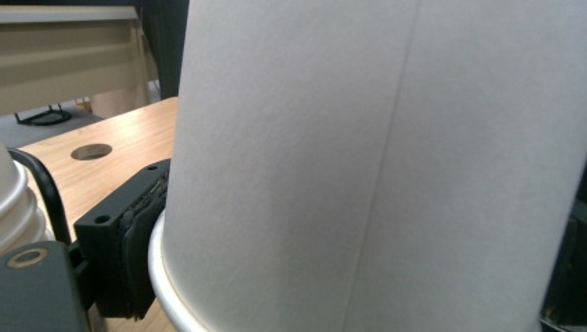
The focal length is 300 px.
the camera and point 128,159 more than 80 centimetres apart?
no
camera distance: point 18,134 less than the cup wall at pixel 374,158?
no
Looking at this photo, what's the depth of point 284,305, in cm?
I'd estimate 6.0 centimetres.
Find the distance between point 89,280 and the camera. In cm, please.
It's roughly 7.5 centimetres from the lens.
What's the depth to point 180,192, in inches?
About 2.7 inches.
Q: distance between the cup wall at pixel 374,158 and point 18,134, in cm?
Best guess: 232.4 centimetres.
